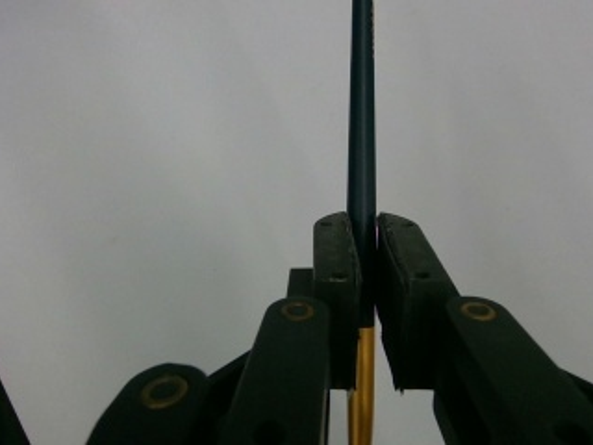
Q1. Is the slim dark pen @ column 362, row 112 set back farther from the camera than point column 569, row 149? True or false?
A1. false

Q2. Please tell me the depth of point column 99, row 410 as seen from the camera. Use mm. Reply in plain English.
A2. Measured from the camera, point column 99, row 410 is 198 mm away.

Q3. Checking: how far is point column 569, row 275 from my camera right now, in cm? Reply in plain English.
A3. The camera is separated from point column 569, row 275 by 21.5 cm.

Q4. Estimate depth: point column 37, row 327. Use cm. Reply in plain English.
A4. The z-distance from the camera to point column 37, row 327 is 20.3 cm.

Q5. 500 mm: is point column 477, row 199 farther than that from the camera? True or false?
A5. false

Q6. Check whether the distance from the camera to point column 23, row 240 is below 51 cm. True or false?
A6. true

